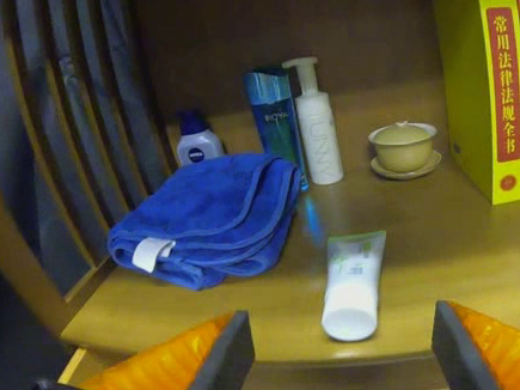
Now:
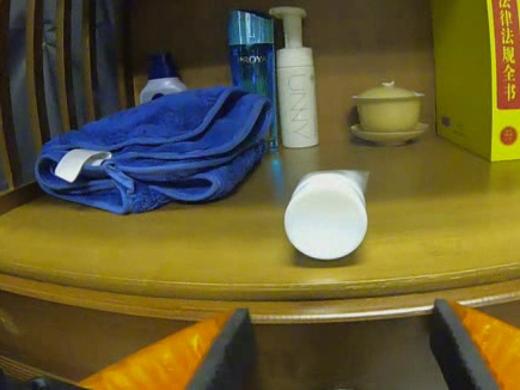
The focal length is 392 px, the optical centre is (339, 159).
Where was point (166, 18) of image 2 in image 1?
[184, 69]
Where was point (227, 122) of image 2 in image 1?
[264, 199]
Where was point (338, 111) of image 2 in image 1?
[359, 145]
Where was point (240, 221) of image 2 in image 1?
[288, 297]
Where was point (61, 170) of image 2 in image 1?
[138, 260]
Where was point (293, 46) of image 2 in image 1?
[310, 94]
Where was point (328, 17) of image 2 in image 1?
[339, 52]
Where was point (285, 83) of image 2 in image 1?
[307, 130]
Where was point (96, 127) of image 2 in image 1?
[151, 209]
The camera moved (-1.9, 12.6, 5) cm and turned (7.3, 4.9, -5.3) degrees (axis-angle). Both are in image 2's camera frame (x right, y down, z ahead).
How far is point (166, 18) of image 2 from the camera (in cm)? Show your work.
In image 1: (184, 69)
Lens distortion: too large to triangulate
Estimated depth ≈ 50.0 cm
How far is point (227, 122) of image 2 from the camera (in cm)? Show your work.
In image 1: (264, 199)
Lens distortion: too large to triangulate
Estimated depth ≈ 34.0 cm
